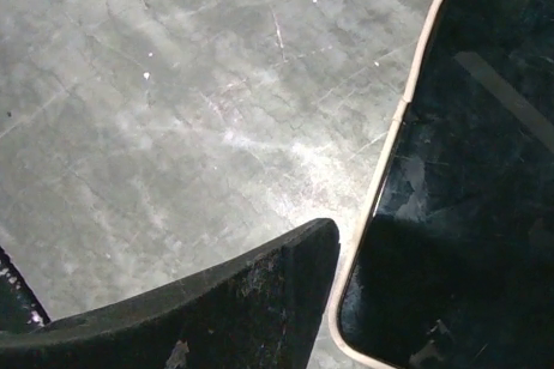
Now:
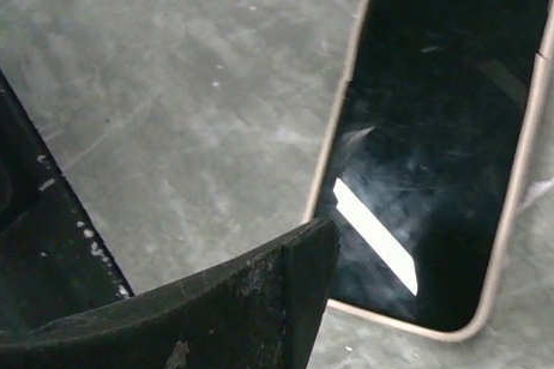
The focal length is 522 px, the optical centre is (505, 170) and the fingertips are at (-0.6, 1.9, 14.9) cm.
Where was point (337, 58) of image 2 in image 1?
[295, 50]
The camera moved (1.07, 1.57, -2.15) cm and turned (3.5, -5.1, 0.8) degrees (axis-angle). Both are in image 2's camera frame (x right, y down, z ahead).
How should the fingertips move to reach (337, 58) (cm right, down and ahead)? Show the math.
Same point in image 1: (295, 50)
Lens distortion: small
With the camera's turn undone = (295, 50) rotated by (-3.5, 5.1, -0.8) degrees = (348, 89)
Shift in y = 89 - 58 = 31 px
Pixels from centre = 89 - 170 = -81 px
Depth = (focal length × move down - pixels from centre × move ahead) / shift = (522 × 1.57 - (-81) × (-2.15)) / 31 = (819.54 - 174.15) / 31 = 645.39 / 31 = 20.8 cm
Right of the camera = (x - centre x) × depth / focal length = (337 - 505) × 20.8 / 522 = -6.7 cm
Down from the camera = (y - centre y) × depth / focal length = (58 - 170) × 20.8 / 522 = -4.5 cm
Offset = (right, down, depth) - fingertips = (-6.7, -4.5, 20.8) - (-0.6, 1.9, 14.9) = (-6.1, -6.4, 5.9) cm
Is that point where the fingertips would close? no
